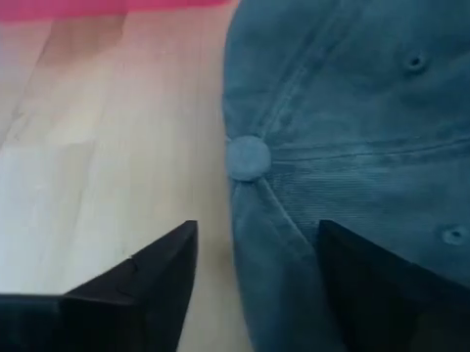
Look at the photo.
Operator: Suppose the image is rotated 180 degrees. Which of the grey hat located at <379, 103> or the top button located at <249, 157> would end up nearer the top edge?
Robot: the top button
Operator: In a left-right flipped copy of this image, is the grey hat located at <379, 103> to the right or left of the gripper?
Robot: left
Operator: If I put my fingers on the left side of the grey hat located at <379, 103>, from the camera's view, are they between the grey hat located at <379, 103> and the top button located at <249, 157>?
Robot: yes
